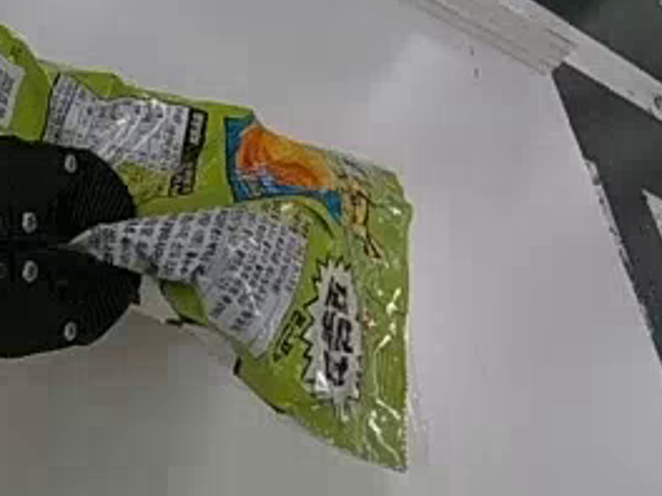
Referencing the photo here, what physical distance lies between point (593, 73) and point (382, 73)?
316.0cm

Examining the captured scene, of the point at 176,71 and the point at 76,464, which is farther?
the point at 176,71

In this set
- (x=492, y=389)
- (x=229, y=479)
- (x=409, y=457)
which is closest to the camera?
(x=229, y=479)

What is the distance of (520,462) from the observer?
32.8 cm

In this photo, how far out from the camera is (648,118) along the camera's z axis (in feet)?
10.54

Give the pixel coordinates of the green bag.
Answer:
(357, 306)

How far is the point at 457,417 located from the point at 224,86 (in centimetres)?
26.3

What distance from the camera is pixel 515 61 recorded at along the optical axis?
64.9 cm

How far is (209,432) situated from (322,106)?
26.2cm

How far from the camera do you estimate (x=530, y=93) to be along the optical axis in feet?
2.04

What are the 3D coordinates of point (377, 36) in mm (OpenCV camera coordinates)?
(43, -201, 516)

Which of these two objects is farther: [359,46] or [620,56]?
[620,56]

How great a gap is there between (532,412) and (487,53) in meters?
0.42

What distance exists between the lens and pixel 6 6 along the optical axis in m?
0.31

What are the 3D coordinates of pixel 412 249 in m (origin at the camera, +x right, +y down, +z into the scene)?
(0.056, 0.001, 0.381)

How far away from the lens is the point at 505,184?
49.2cm

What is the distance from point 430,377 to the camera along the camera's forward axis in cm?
32.8

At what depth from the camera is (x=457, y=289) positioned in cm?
38.4
